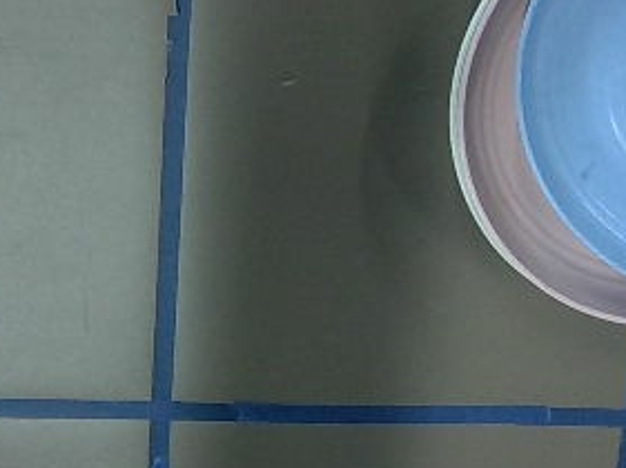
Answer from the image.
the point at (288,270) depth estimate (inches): 20.0
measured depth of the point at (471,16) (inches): 18.8
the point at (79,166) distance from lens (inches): 19.0
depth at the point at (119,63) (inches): 18.5
